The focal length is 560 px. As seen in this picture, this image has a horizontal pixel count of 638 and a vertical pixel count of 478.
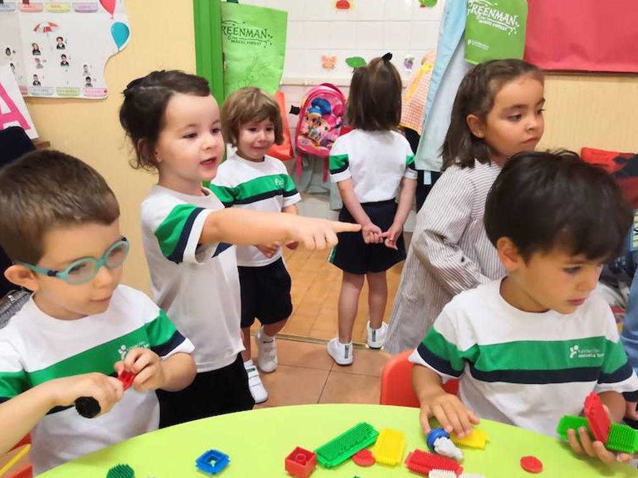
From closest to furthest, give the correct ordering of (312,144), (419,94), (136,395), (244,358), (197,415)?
(136,395)
(197,415)
(244,358)
(419,94)
(312,144)

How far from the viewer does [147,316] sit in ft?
3.41

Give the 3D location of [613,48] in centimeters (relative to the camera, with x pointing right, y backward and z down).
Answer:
(116, -223, -75)

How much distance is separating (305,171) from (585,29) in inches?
88.4

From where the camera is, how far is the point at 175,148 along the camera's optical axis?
4.12 ft

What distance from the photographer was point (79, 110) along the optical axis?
2.50 metres

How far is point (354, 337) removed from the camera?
9.02ft

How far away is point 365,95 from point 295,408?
152 cm

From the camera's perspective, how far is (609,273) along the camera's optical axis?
1967 millimetres

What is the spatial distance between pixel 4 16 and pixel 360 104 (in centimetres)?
159

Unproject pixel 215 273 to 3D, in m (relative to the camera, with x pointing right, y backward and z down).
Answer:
(-0.25, -1.34, 0.08)

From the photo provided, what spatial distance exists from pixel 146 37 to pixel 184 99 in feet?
4.07

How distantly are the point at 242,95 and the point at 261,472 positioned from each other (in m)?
1.51

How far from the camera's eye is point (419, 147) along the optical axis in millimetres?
2273

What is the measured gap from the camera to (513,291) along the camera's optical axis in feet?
3.29

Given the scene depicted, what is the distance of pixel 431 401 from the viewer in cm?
95

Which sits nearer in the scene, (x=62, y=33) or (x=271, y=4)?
(x=62, y=33)

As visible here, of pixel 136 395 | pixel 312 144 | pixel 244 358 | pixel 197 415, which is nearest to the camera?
pixel 136 395

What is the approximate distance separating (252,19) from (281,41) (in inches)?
5.8

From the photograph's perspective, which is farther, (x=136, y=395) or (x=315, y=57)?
(x=315, y=57)

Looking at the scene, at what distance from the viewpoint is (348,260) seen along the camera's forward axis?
241 cm

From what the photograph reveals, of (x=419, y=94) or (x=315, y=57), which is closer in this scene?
(x=419, y=94)

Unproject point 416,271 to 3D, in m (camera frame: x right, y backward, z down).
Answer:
(0.28, -1.61, 0.09)
